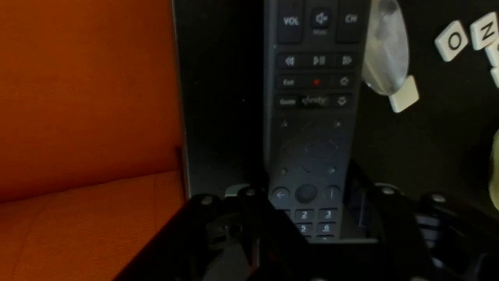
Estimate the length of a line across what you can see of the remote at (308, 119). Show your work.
Real size ≈ 4.4 cm
Endpoints: (263, 119), (355, 120)
Size in the image = √((355 - 263)² + (120 - 119)²) = 92 px
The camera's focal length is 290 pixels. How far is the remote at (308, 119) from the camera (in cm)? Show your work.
Distance = focal length · real size / size in the image = 290 · 4.4 / 92 = 13.9 cm
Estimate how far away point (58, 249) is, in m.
0.450
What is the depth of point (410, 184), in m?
0.223
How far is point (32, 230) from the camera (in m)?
0.482
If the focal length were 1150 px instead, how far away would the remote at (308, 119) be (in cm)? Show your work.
Distance = focal length · real size / size in the image = 1150 · 4.4 / 92 = 55.0 cm
